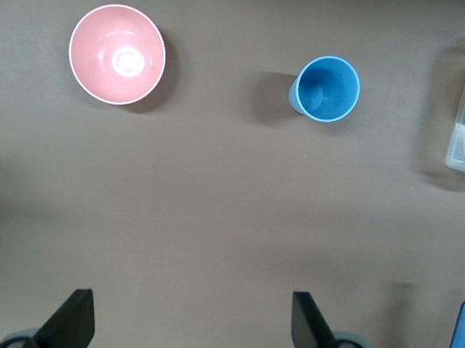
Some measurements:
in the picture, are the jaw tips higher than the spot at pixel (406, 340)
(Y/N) Y.
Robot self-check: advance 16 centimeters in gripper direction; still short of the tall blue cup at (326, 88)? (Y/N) Y.
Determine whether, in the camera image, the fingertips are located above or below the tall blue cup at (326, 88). Below.
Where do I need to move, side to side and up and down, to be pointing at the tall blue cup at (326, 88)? Right 18.1 centimeters, up 15.1 centimeters.
